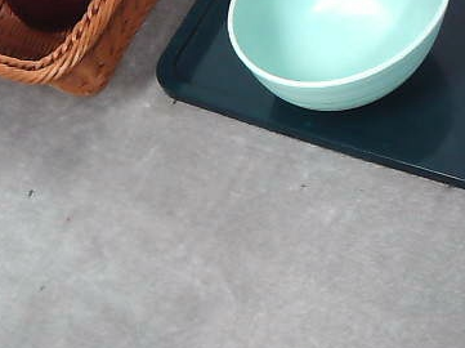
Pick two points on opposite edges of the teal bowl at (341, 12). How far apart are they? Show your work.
Physical span ~ 11.4 cm
Edge pixels: (227, 21), (442, 21)
Span in pixels = 442 - 227 = 215 px
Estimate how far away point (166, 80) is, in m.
0.408
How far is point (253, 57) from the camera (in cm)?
33.4
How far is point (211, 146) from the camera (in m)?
0.380
